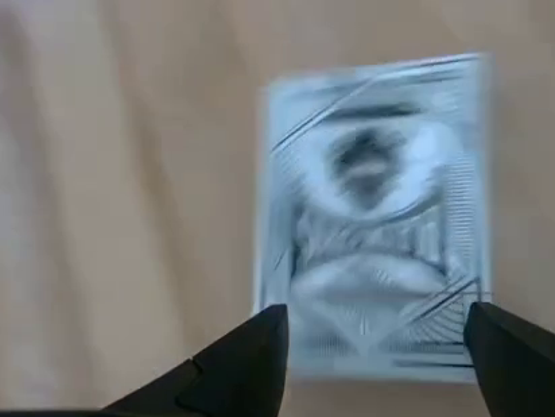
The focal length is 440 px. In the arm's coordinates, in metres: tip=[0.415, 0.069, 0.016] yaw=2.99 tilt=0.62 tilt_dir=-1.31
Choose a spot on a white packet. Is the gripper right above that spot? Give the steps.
White packet: pixel (371, 213)
Where the gripper would land: (381, 320)
Error right in the image ≈ -0.002 m
Error up in the image ≈ 0.028 m
Image right, in the arm's axes = (cos(yaw), sin(yaw)) = (cos(2.99), sin(2.99)) = (-0.989, 0.151)
Image up, in the arm's axes = (-sin(yaw), cos(yaw)) = (-0.151, -0.989)
Move = error right × image right + error up × image up = -0.002 × (-0.989, 0.151) + 0.028 × (-0.151, -0.989) = (-0.002, -0.028) m
Target = tip + move = (0.415, 0.069) + (-0.002, -0.028) = (0.413, 0.041) m
Length of the move = √((-0.002)² + (-0.028)²) = 0.028 m
Lined up (within 0.02 m)? 0.028 ≥ 0.02, so no
